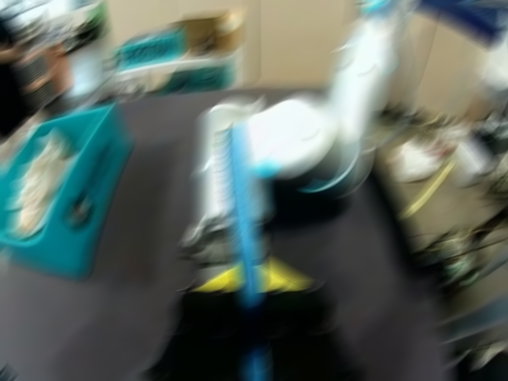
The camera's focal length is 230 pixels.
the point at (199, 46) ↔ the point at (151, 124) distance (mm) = 800
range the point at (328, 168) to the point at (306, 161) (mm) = 40
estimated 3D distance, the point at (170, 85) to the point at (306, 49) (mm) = 1158
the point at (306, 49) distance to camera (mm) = 1648
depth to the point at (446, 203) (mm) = 1344
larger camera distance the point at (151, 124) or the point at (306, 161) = point at (151, 124)
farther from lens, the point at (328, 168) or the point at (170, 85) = point at (170, 85)
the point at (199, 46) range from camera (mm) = 1114
